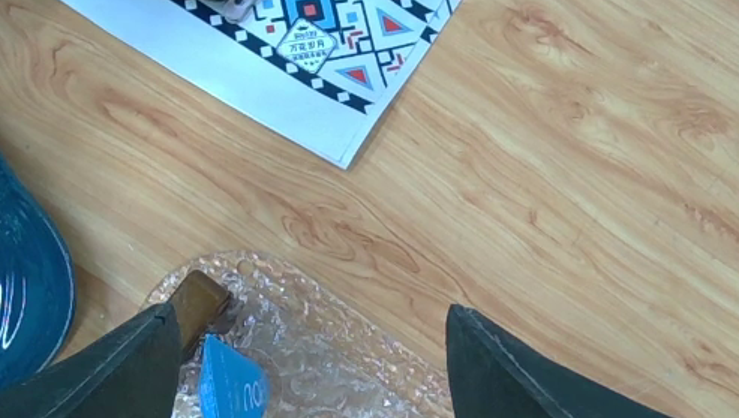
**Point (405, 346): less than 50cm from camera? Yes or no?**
Yes

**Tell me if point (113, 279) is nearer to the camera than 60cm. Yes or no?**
Yes

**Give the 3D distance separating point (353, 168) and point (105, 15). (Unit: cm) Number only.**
17.4

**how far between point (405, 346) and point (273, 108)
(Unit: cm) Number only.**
15.7

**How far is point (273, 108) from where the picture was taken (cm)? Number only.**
37.9

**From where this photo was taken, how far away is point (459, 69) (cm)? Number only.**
40.8

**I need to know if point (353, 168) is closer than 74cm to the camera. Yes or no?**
Yes

